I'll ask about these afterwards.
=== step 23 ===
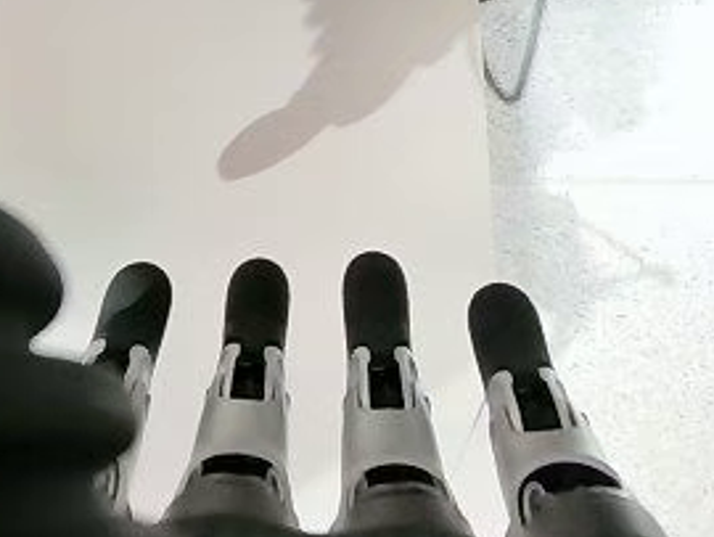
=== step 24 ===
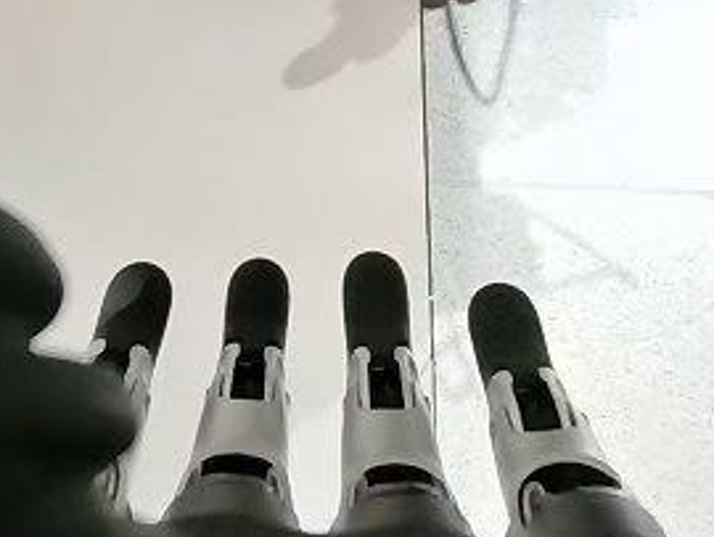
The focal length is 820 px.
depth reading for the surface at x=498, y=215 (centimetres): 61.8
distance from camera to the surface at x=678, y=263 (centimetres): 59.5
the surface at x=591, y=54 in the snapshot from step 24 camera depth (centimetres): 56.3
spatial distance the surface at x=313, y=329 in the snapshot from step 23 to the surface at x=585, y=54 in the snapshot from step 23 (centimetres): 35.8
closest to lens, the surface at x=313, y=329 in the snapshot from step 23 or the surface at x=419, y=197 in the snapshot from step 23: surface at x=313, y=329 in the snapshot from step 23
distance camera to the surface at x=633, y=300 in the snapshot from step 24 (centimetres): 61.3
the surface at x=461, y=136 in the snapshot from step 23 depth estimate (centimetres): 46.8
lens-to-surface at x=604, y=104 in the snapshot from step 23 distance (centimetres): 57.5
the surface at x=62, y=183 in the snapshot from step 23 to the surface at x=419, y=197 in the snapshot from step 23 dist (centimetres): 25.8
